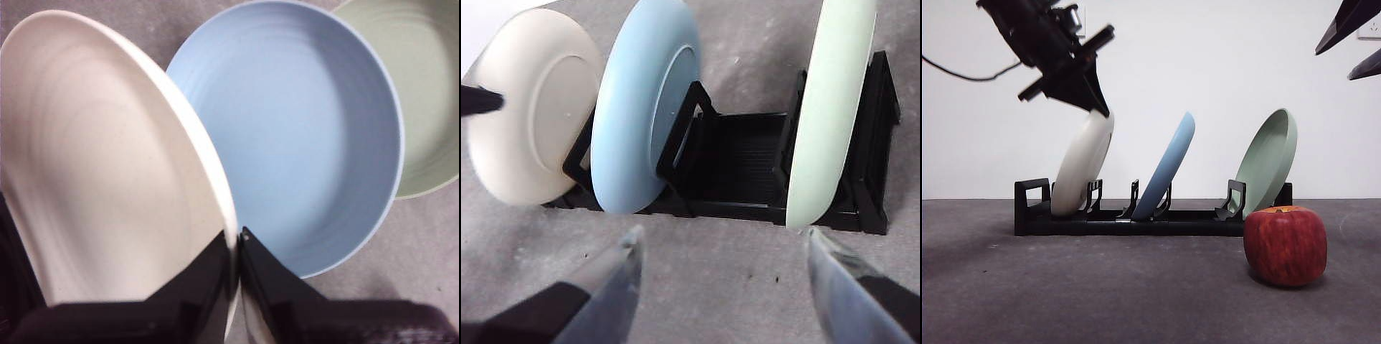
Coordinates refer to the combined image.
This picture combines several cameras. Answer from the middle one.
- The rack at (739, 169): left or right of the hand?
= right
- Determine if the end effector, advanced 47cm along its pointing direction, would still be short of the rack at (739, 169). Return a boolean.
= false
